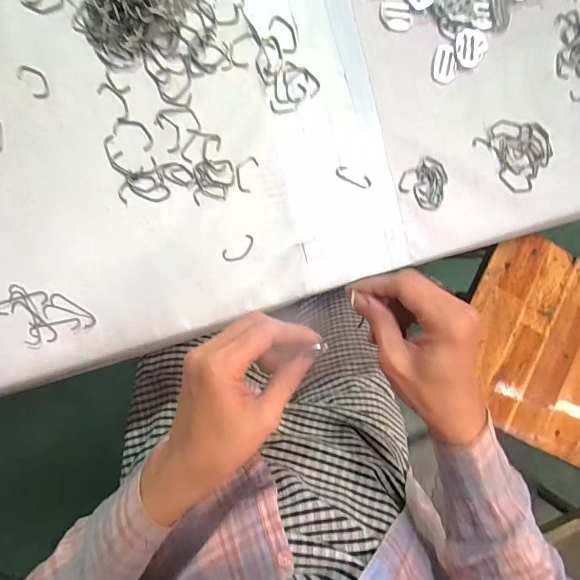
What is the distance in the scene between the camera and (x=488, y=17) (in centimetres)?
39.1

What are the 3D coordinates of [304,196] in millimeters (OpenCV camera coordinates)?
(13, -89, 371)

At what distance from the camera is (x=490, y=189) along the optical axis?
398 millimetres

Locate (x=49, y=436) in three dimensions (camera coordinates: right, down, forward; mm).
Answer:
(-627, 383, 1018)

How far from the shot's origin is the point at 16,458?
102.0 cm

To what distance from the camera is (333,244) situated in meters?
0.38

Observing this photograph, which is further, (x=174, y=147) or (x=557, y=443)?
(x=557, y=443)

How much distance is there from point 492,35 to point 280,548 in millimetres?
509

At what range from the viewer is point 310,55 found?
0.37 meters

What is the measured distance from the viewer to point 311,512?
1.045 feet

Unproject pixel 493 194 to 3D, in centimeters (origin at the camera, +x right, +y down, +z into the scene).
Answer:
(20.7, -9.7, 39.9)

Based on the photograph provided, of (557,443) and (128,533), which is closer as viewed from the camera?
(128,533)

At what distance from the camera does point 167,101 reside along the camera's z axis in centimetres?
34.5

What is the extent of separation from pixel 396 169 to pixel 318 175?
0.08 meters

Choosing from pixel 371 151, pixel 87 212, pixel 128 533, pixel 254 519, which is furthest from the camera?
pixel 371 151

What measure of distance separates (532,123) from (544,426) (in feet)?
1.50

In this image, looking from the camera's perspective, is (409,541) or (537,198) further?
(537,198)

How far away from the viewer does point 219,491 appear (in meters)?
0.35

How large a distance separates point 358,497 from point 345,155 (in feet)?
1.06

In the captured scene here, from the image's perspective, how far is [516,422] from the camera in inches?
23.20

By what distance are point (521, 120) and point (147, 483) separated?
470 millimetres

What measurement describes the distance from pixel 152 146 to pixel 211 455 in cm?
26.2

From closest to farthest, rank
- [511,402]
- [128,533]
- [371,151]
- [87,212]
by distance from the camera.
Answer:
[128,533], [87,212], [371,151], [511,402]
